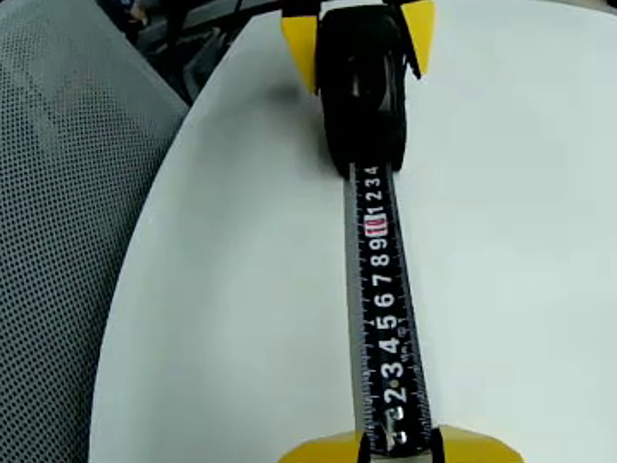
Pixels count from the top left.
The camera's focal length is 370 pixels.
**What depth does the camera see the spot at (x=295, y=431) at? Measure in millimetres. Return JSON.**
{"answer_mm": 130}

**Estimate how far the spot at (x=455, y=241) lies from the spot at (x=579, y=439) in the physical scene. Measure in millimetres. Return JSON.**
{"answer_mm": 110}

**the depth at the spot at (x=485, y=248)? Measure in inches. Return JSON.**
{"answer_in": 6.4}

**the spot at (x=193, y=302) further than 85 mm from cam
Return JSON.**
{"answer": true}

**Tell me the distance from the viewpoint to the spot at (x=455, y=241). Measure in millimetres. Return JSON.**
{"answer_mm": 168}

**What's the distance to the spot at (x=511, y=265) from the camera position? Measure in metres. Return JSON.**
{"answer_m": 0.152}

